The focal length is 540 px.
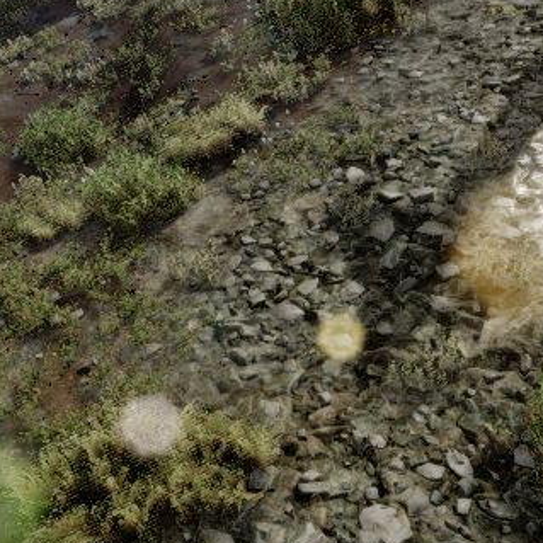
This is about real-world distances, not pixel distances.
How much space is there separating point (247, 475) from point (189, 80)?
6071mm

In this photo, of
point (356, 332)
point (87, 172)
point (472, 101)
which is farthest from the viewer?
point (87, 172)

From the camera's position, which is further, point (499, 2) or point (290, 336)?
point (499, 2)

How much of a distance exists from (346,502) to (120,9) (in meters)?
10.4

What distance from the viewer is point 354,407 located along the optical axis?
334 centimetres

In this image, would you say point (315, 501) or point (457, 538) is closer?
point (457, 538)

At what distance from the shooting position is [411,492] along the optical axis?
9.36ft

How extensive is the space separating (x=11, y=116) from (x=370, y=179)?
6.54 meters

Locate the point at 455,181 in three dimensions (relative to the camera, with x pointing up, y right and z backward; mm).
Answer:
(702, 1541, -4853)

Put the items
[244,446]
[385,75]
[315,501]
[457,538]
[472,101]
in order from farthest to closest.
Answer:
[385,75] → [472,101] → [244,446] → [315,501] → [457,538]

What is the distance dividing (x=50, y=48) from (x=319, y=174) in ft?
24.6

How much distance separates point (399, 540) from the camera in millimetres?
2655

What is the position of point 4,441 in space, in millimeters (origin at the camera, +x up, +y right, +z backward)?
(-1213, -1895, -3651)

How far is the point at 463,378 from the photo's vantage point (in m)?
3.36

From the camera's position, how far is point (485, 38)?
6628 mm

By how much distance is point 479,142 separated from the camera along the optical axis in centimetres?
520

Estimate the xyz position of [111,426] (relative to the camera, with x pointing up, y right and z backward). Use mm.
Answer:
(-1013, -1038, -3373)

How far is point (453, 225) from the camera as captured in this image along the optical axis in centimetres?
444

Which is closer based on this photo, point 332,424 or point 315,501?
point 315,501

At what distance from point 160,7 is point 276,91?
14.4 ft

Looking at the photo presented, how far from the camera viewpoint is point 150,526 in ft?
9.54

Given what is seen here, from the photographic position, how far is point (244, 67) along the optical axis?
22.8ft

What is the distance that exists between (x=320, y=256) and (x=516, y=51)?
3.50m
